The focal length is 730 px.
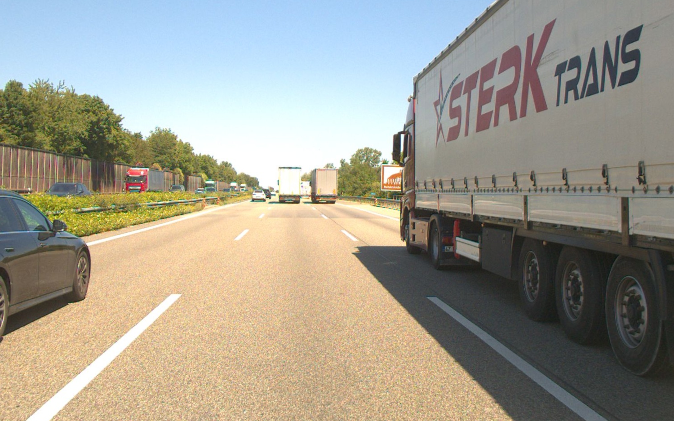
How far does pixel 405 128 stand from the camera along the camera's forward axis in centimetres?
1784

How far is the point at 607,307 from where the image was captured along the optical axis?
22.7 feet

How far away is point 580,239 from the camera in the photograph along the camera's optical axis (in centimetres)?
737

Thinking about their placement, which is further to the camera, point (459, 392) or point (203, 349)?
point (203, 349)

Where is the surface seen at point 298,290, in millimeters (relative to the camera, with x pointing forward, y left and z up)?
(11308, 599, -1180)

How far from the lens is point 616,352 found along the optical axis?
682 centimetres

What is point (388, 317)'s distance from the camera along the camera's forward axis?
28.9 ft

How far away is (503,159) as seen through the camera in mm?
9919

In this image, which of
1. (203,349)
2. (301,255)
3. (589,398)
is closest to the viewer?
(589,398)

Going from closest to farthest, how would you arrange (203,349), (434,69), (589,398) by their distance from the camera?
1. (589,398)
2. (203,349)
3. (434,69)

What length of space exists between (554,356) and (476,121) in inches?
204

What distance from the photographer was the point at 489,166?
34.7ft

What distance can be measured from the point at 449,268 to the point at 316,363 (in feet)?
24.6

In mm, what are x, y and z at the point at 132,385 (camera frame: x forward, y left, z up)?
(5666, 1600, -1301)

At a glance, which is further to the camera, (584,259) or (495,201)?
(495,201)

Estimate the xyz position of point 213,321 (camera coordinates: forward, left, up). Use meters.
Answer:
(8.55, 1.46, -1.24)

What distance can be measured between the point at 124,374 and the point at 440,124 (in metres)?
9.49

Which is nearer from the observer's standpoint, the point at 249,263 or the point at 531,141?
the point at 531,141

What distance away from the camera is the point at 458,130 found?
12556 mm

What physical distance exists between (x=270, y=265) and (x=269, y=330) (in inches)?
272

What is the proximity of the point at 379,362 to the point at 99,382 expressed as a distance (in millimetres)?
2398

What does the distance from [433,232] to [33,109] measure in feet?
231

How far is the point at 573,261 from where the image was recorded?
7844 mm
